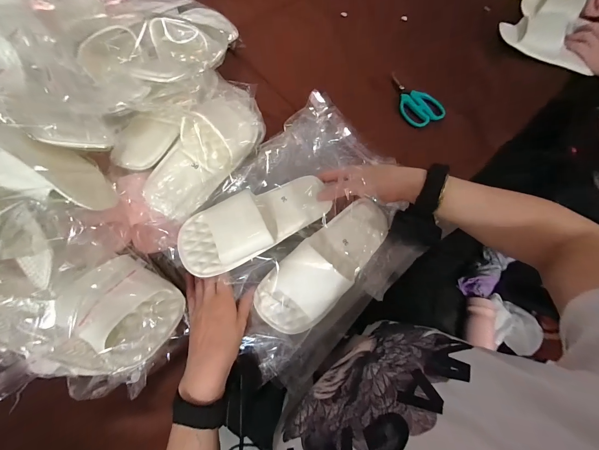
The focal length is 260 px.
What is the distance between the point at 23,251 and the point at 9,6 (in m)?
0.37

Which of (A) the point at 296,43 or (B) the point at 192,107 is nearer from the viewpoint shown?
(B) the point at 192,107

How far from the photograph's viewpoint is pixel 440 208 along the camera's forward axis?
347 millimetres

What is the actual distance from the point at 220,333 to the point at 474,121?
23.24 inches

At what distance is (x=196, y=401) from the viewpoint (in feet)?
0.95

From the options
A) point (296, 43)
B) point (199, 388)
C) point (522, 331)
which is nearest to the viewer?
point (199, 388)

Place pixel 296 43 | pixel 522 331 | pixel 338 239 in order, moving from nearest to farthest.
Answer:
pixel 338 239 → pixel 296 43 → pixel 522 331

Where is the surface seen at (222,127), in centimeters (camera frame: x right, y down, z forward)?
(-12.6, -15.8, 42.3)

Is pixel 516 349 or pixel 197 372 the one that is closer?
pixel 197 372

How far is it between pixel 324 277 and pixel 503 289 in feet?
2.28

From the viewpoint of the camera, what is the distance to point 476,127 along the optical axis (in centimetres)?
51.0

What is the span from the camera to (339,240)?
386mm

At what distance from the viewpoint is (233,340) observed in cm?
32.4

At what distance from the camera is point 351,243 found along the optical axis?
386 millimetres

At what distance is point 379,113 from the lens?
20.72 inches

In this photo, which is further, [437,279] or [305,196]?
[437,279]

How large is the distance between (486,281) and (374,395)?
2.009 ft

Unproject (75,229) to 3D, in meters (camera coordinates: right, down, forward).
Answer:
(-0.251, 0.005, 0.291)

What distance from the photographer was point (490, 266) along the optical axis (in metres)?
0.71

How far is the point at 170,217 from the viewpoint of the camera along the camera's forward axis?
0.36 meters

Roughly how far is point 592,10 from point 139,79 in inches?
38.65

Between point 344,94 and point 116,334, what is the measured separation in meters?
0.55

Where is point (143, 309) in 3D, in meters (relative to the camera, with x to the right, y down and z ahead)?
(-0.190, 0.103, 0.316)
